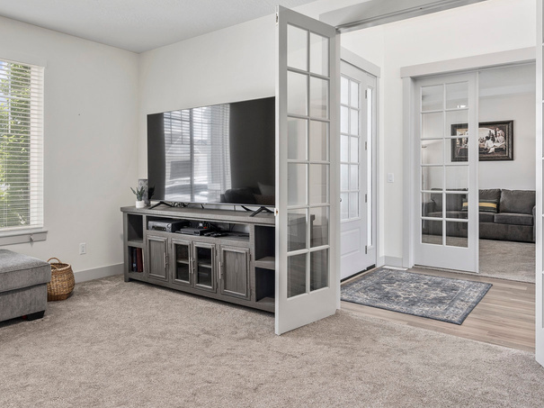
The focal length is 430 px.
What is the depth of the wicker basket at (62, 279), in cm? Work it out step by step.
Edge pixels: (56, 257), (55, 301)
Real size ~ 38.1 cm
Size in pixels = sqrt((56 - 55)**2 + (301 - 257)**2) = 44 px
Distance = focal length * real size / size in pixels = 430 * 38.1 / 44 = 372.3 cm
